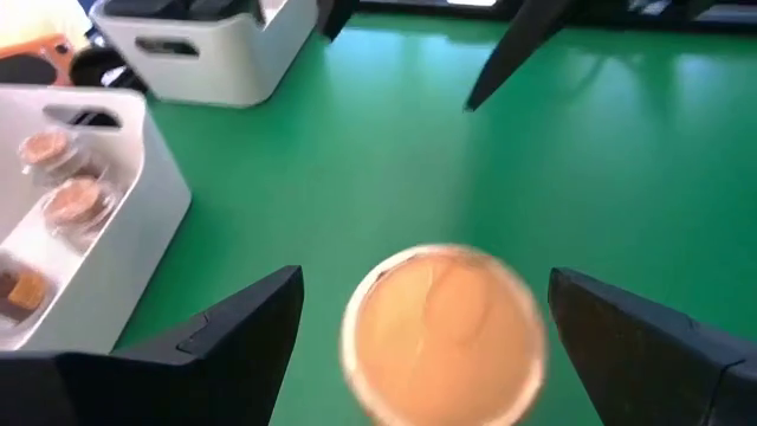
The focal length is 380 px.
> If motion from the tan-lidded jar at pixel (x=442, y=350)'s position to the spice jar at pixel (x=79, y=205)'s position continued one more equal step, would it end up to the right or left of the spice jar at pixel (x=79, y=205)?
Left
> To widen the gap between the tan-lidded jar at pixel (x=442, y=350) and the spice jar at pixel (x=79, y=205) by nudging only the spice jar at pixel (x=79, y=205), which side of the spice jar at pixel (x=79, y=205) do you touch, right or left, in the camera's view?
Right
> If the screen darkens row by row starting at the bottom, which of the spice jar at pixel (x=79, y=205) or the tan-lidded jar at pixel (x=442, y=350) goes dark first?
The tan-lidded jar
